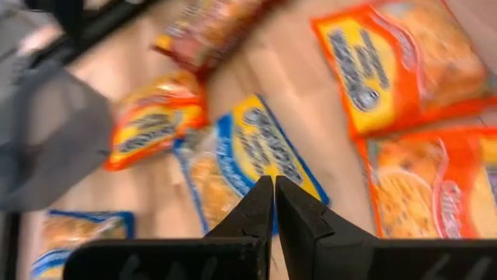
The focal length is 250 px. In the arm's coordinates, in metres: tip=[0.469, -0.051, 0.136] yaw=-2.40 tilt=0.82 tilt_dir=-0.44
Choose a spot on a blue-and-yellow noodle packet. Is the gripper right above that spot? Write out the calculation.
Blue-and-yellow noodle packet: pixel (264, 152)
Spot straight below the gripper: (320, 218)
Gap right in the image ≈ -0.042 m
Gap up in the image ≈ 0.060 m
Image right, in the arm's axes = (cos(yaw), sin(yaw)) = (cos(-2.40), sin(-2.40)) = (-0.737, -0.675)
Image up, in the arm's axes = (-sin(yaw), cos(yaw)) = (0.675, -0.737)
Move = gap right · image right + gap up · image up = -0.042 · (-0.737, -0.675) + 0.060 · (0.675, -0.737) = (0.071, -0.016) m
Goal = tip + move = (0.469, -0.051) + (0.071, -0.016) = (0.540, -0.067) m
Distance to move = √(0.071² + (-0.016)²) = 0.073 m
Lined up (within 0.02 m)? 0.073 ≥ 0.02, so no
